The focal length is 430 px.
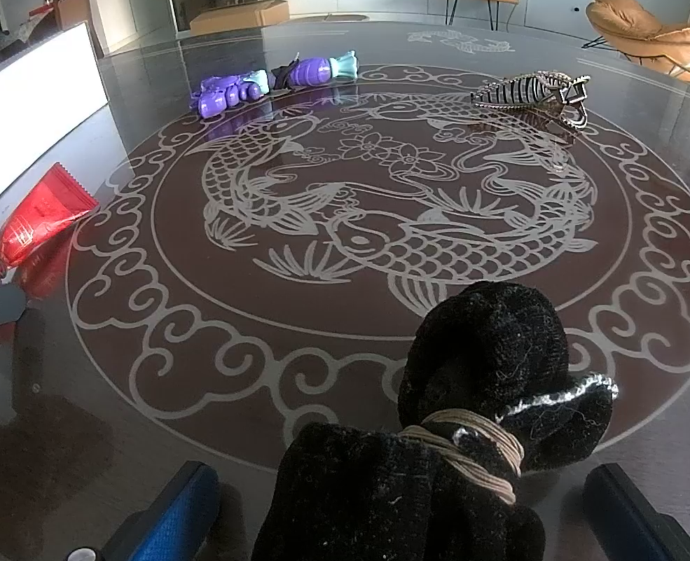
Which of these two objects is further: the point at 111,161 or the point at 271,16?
the point at 271,16

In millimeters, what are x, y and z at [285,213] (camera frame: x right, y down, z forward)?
(-28, -31, 198)

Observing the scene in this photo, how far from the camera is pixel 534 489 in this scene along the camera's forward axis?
0.334ft

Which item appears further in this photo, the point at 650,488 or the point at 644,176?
the point at 644,176

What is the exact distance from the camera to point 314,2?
97.29 inches

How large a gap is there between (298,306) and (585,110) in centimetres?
26.8

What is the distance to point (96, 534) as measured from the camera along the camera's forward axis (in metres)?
0.103

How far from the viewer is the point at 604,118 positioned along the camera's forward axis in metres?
0.264

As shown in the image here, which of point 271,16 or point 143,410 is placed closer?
point 143,410

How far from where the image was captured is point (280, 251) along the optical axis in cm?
18.0

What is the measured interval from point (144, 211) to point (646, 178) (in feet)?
0.945

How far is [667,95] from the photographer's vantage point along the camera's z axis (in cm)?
32.2

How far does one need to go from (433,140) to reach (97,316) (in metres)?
0.197

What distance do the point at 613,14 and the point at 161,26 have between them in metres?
3.525

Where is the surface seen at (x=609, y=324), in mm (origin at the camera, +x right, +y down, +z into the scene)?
(98, 14, 138)

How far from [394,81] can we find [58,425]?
1.021 feet

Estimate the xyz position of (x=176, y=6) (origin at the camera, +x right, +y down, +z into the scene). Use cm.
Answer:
(-146.7, -233.2, 290.0)

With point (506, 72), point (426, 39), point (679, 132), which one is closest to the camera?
point (679, 132)

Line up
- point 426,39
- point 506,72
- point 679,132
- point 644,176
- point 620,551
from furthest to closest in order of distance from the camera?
point 426,39 > point 506,72 > point 679,132 > point 644,176 > point 620,551

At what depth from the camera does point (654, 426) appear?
0.354 ft

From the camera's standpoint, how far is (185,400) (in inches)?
5.31

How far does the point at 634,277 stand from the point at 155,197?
0.806 feet

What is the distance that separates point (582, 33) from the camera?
202.1cm
